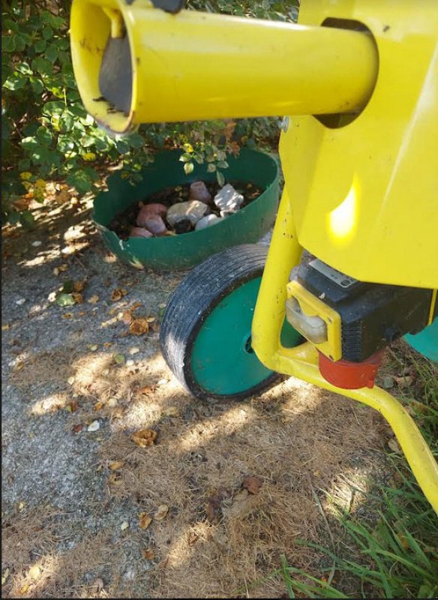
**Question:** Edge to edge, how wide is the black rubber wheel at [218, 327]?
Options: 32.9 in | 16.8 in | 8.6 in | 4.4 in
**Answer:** 8.6 in

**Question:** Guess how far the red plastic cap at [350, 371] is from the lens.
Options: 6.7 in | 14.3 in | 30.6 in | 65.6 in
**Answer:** 30.6 in

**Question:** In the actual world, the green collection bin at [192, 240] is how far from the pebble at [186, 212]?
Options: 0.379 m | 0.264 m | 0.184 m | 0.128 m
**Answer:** 0.184 m

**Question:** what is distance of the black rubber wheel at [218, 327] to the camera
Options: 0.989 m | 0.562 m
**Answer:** 0.989 m

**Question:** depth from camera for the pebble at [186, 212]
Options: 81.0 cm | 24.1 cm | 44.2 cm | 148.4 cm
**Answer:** 148.4 cm

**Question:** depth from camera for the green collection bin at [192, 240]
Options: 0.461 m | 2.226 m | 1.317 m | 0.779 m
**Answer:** 1.317 m

